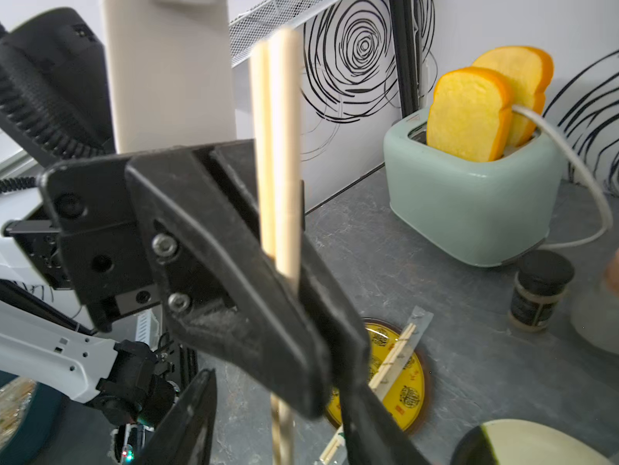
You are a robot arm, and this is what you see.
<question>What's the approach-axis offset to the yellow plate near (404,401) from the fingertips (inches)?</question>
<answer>It's 5.4 in.</answer>
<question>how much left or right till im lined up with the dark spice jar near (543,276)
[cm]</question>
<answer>Approximately 26.4 cm right.</answer>
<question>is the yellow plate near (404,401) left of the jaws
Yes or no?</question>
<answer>No.</answer>
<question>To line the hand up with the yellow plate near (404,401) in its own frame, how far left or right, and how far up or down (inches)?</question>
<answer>Move the gripper 6.1 in right and 9.0 in down.</answer>
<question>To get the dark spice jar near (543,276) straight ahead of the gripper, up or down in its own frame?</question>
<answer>Go down.</answer>
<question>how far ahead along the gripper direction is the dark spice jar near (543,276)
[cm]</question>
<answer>Approx. 15.2 cm.</answer>
